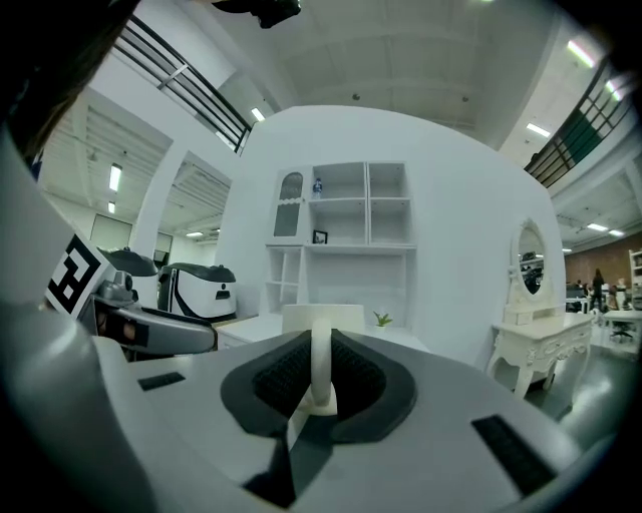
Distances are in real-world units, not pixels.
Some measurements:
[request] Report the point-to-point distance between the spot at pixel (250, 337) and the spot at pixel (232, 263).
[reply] 1.212 m.
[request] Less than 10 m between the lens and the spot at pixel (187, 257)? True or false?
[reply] True.
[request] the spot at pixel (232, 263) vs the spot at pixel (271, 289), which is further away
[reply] The spot at pixel (232, 263).
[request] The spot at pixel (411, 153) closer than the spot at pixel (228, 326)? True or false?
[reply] False.
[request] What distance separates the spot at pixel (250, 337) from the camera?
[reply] 0.593 m.
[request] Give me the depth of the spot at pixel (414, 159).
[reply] 1.091 m.
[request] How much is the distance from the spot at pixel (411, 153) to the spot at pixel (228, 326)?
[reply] 1.893 m.
